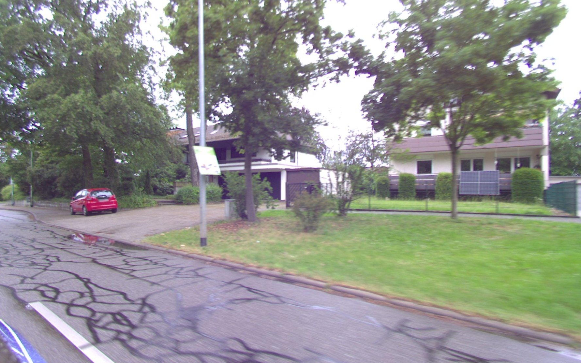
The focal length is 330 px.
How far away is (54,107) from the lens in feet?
59.4

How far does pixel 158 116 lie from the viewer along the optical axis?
2102cm

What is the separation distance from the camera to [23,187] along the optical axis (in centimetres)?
3361

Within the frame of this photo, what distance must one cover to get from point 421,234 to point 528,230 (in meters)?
2.94

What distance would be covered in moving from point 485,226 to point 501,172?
15.7 metres

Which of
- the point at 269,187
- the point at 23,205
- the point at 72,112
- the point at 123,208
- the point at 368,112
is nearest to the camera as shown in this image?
the point at 368,112

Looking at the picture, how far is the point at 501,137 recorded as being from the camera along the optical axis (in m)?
10.2

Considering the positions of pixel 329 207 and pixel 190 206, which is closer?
pixel 329 207

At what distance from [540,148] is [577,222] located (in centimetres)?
1586

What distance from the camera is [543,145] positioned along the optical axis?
867 inches

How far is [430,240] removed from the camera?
8211 mm

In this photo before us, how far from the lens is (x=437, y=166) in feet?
84.6

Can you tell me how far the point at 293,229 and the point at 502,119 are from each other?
22.3 ft

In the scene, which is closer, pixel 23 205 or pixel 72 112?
pixel 72 112

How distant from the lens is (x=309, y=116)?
11.3m

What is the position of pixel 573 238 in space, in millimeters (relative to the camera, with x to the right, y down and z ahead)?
(6682, 1316, 7977)

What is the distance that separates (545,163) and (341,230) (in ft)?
61.8

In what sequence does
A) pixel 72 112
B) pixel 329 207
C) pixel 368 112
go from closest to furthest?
pixel 329 207 < pixel 368 112 < pixel 72 112

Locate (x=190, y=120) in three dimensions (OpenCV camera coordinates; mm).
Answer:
(-7696, -4546, 24638)

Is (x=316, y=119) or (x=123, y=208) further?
(x=123, y=208)

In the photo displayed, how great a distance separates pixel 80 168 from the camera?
26710mm

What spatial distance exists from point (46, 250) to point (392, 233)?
9245 millimetres

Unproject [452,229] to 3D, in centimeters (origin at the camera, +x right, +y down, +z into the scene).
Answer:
(449, 131, 923)
